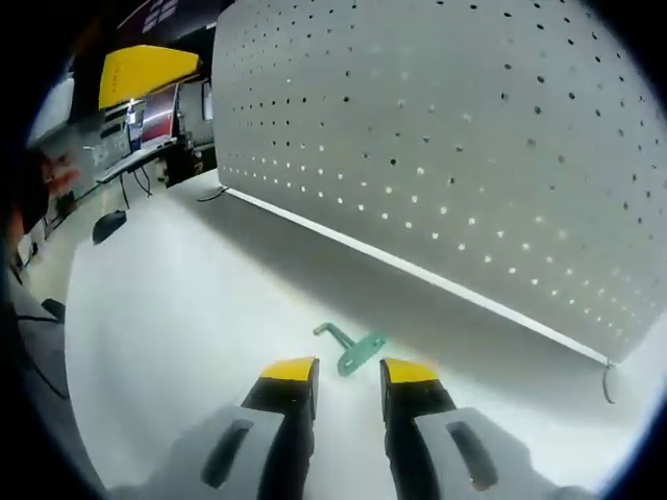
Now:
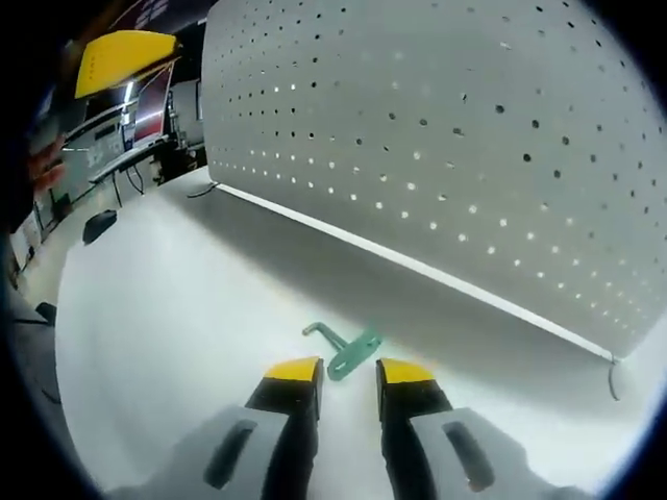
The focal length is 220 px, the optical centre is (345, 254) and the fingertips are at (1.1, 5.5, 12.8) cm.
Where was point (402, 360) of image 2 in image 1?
[406, 360]
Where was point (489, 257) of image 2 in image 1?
[486, 265]
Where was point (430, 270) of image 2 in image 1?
[432, 276]
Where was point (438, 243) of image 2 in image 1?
[439, 251]
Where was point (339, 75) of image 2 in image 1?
[348, 91]
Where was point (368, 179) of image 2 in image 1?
[374, 191]
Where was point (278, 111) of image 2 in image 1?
[290, 123]
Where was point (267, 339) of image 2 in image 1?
[274, 339]
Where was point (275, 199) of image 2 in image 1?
[285, 206]
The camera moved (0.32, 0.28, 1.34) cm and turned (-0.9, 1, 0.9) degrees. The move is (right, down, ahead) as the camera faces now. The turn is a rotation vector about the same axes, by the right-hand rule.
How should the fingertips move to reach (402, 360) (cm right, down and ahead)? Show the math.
In image 1: (406, 360)
Lens distortion: too large to triangulate
Depth by eye ≈ 12.8 cm
Right of the camera ≈ 3.7 cm
Down from the camera ≈ 6.9 cm
From the fingertips = (right, down, depth) - fingertips = (3.7, 6.9, 12.8) - (1.1, 5.5, 12.8) = (2.6, 1.4, 0.0) cm
Between the fingers? maybe
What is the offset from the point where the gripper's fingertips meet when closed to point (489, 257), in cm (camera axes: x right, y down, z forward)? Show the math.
In image 1: (486, 265)
Lens distortion: too large to triangulate
Depth by eye ≈ 15.0 cm
Right of the camera ≈ 11.5 cm
Down from the camera ≈ 0.2 cm
From the fingertips = (right, down, depth) - fingertips = (11.5, 0.2, 15.0) - (1.1, 5.5, 12.8) = (10.4, -5.3, 2.2) cm
Between the fingers? no
